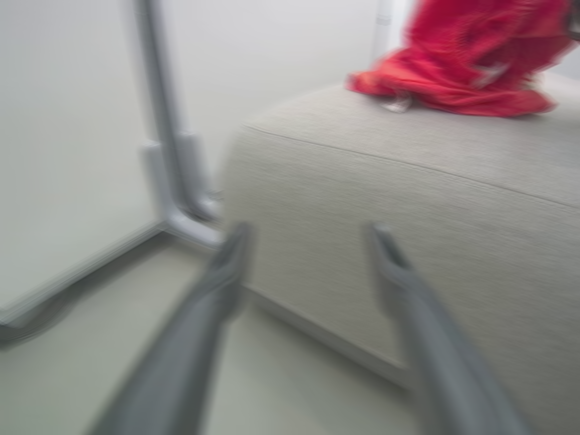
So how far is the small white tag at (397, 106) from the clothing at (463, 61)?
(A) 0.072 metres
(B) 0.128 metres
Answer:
(A)
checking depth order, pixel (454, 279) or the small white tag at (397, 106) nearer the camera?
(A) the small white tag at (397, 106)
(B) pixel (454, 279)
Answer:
(B)
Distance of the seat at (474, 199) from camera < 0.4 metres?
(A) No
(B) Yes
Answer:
(B)
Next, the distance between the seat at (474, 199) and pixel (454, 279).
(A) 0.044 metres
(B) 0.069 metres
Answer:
(B)
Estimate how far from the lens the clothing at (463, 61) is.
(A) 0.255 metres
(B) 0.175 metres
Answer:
(A)
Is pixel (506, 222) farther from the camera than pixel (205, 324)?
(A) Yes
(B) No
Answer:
(A)
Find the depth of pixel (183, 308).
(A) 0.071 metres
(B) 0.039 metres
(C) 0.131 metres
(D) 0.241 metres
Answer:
(A)
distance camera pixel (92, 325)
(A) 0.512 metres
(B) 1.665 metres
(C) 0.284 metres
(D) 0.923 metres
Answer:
(A)
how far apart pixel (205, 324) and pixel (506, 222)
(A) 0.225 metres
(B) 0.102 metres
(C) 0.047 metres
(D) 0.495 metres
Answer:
(A)
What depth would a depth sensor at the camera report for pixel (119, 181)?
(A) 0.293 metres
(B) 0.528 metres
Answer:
(B)
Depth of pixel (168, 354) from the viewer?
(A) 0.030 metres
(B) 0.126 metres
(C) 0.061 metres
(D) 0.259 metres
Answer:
(C)
